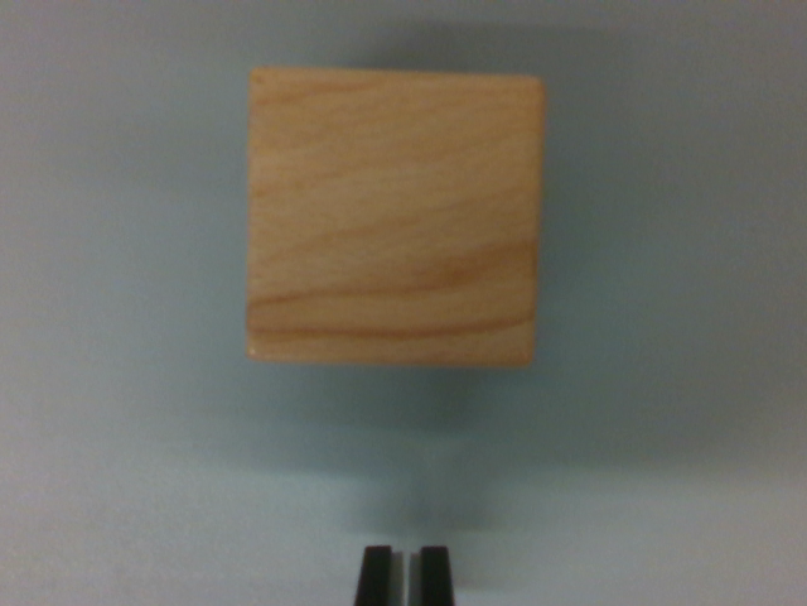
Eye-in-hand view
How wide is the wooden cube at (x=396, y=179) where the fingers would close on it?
Roughly 4.4 centimeters.
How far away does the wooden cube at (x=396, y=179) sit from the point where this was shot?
Roughly 11.8 centimeters.
